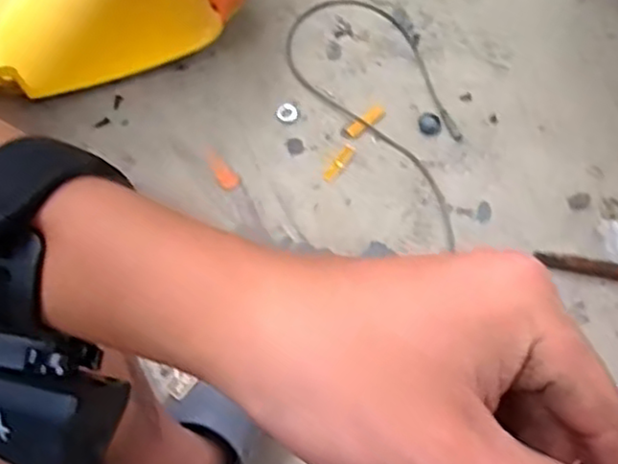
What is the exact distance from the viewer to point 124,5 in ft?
2.520

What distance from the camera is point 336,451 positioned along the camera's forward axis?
0.554 feet

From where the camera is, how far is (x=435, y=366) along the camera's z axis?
164 mm

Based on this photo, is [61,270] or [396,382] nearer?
[396,382]

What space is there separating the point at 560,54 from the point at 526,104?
0.264 ft

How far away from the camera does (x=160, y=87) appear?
772 millimetres

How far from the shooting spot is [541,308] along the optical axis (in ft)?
0.562

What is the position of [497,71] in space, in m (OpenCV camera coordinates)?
(0.214, -0.182, 0.749)

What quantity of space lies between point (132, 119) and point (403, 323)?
651mm

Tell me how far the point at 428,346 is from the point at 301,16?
0.697 m

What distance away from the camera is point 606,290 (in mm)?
648

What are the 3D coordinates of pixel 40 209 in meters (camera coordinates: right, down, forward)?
(-0.071, -0.006, 0.187)

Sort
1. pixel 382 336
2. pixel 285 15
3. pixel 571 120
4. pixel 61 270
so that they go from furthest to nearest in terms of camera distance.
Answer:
1. pixel 285 15
2. pixel 571 120
3. pixel 61 270
4. pixel 382 336

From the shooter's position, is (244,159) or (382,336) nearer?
(382,336)

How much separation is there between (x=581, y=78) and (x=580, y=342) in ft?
2.125

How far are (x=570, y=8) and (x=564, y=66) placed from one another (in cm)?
8.6

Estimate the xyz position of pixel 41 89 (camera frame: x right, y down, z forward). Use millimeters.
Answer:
(-279, -150, 734)

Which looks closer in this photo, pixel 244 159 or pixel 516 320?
pixel 516 320

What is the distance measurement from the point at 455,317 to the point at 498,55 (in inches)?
25.91

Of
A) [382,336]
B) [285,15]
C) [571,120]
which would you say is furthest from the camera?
[285,15]

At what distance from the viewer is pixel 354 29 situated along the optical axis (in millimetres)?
786

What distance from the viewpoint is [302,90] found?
2.499ft

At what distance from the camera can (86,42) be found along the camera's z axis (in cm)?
76.6
